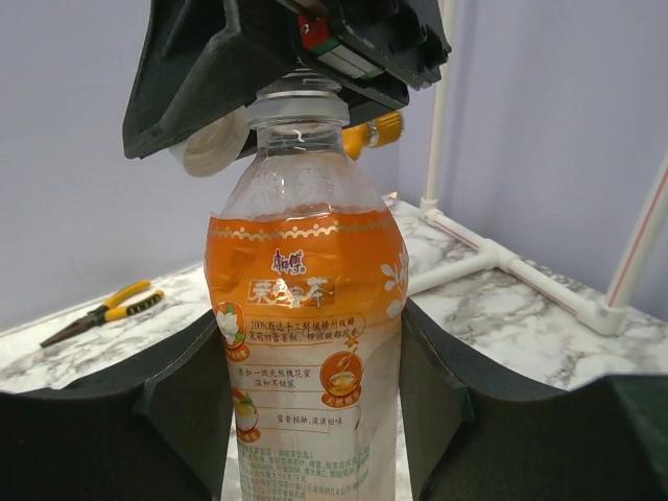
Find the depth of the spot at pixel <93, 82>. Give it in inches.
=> 20.5 in
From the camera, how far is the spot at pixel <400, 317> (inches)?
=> 4.8 in
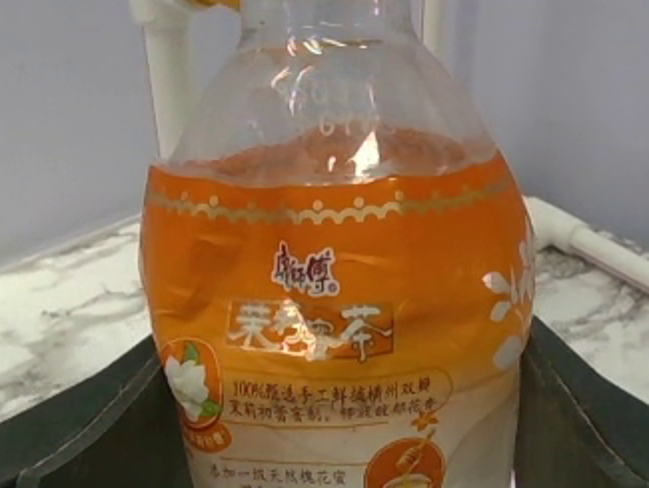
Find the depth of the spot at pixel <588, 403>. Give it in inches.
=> 3.8 in
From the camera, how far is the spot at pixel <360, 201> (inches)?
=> 4.0 in
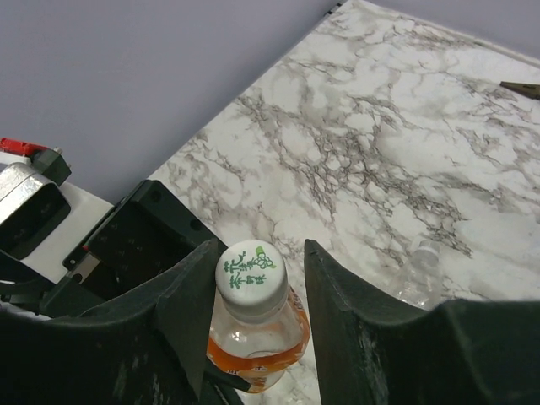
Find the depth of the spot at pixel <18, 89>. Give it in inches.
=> 20.1 in
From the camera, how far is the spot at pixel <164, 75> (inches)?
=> 25.4 in
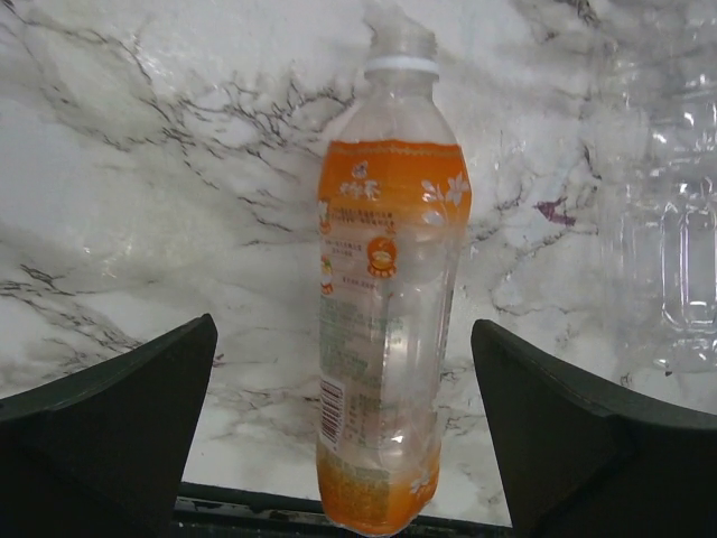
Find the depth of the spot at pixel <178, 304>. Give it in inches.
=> 8.6 in
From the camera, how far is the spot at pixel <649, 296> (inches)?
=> 10.7 in
